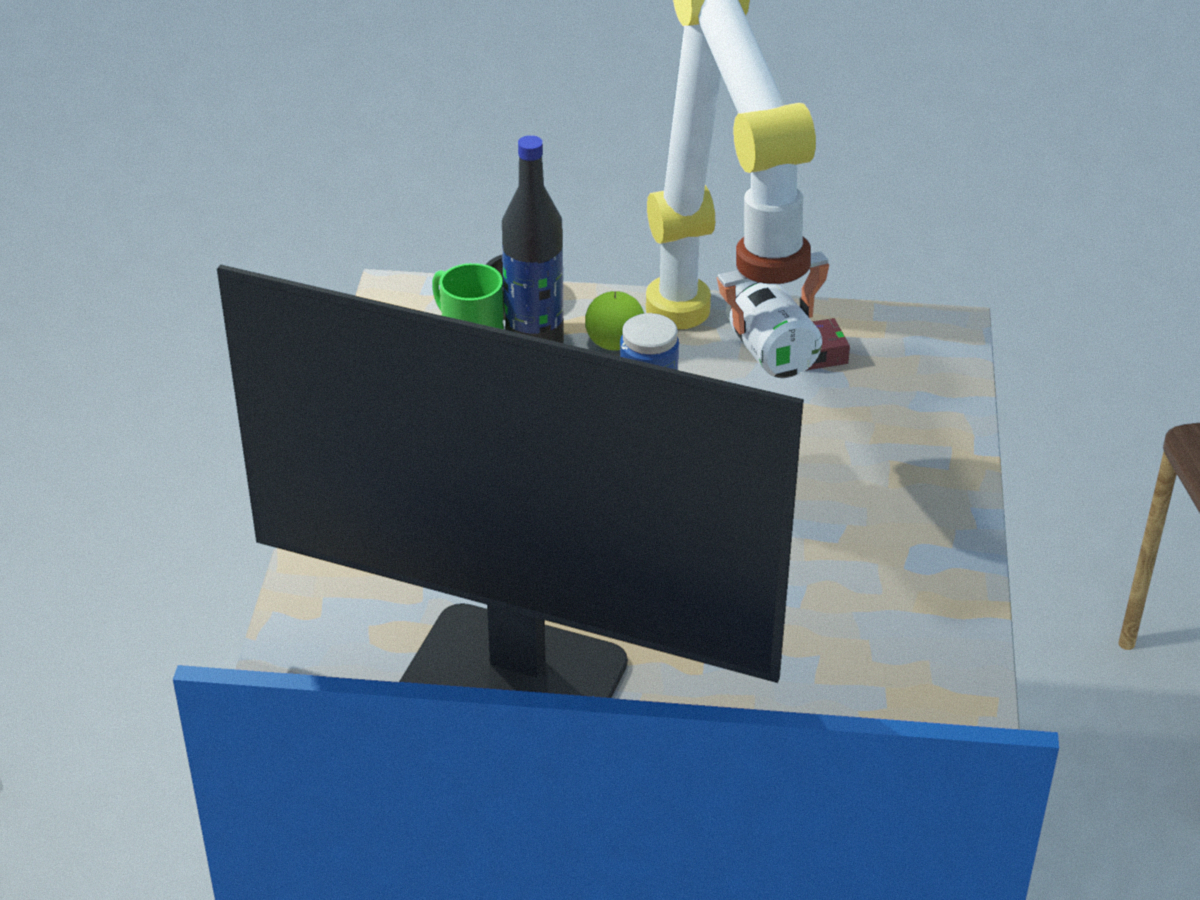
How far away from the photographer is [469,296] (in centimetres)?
267.7

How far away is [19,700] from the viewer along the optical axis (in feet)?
11.092

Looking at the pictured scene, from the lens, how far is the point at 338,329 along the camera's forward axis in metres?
1.989

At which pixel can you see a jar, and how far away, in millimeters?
(776, 329), 2317 millimeters

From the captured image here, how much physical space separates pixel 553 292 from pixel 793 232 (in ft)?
1.403

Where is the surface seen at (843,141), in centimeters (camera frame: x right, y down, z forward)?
(55.1, -69.9, 468.2)

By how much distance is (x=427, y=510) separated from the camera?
2.104 m

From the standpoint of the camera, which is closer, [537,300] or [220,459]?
[537,300]

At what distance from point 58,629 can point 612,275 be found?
139.5cm

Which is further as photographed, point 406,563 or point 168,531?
point 168,531

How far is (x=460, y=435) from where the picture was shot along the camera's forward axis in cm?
202.0

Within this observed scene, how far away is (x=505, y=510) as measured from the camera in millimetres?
2063

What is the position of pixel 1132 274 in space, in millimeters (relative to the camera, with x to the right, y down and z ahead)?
(1106, -364, 4294)

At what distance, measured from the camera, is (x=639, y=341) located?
250.5 cm

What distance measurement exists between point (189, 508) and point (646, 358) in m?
1.480

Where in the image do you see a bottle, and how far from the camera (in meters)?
(533, 252), 2.552 meters

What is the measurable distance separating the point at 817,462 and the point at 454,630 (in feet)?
1.694

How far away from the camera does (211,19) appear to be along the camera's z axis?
16.738ft

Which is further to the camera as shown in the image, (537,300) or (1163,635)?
(1163,635)
